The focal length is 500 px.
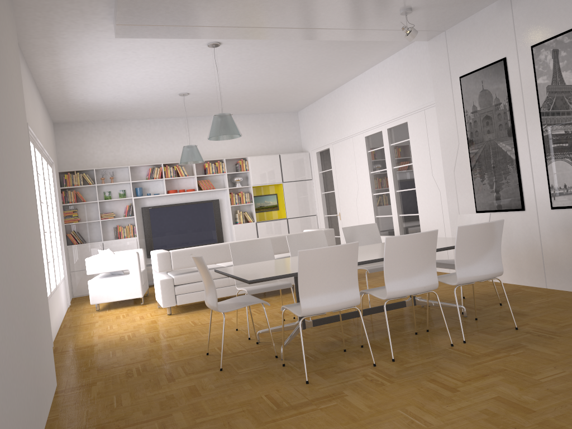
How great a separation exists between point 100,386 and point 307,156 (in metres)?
8.24

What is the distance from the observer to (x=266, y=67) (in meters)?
7.89

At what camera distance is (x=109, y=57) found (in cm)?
657

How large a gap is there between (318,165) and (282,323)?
758cm

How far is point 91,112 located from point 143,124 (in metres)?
1.33

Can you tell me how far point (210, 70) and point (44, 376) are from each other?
538 cm

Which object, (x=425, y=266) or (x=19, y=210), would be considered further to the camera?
(x=425, y=266)

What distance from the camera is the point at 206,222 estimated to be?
35.5 ft

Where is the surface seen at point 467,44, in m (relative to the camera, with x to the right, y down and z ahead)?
(2.29, -2.00, 6.24)

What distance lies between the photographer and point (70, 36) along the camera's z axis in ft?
18.8

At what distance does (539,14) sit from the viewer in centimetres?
522

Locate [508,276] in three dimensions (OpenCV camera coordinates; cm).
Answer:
(270, 88, 602)

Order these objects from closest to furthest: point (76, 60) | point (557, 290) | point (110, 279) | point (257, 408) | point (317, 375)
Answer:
point (257, 408) → point (317, 375) → point (557, 290) → point (76, 60) → point (110, 279)

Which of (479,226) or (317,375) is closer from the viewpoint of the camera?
(317,375)

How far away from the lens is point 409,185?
807 cm

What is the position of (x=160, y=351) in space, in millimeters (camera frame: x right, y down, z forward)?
(-1210, 1423, 4777)

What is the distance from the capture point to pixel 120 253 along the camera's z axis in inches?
335

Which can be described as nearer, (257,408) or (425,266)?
(257,408)

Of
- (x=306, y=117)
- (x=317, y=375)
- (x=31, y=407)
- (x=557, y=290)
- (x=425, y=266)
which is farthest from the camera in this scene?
(x=306, y=117)

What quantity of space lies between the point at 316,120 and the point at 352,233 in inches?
220

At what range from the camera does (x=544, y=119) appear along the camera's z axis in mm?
5284

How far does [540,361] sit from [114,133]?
30.2 ft

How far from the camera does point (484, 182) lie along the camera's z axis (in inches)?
244
